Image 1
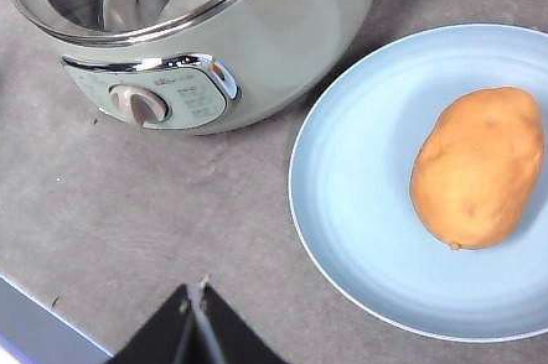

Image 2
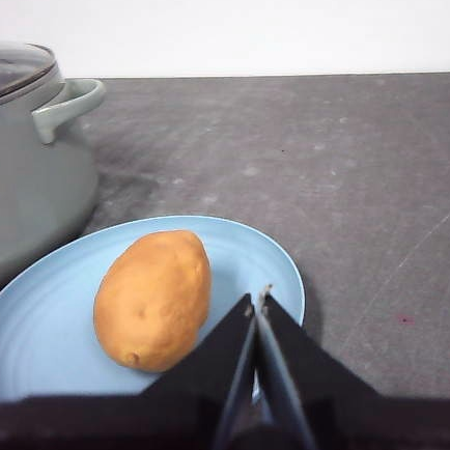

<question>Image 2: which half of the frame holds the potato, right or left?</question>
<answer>Left</answer>
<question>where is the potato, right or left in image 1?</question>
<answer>Right</answer>
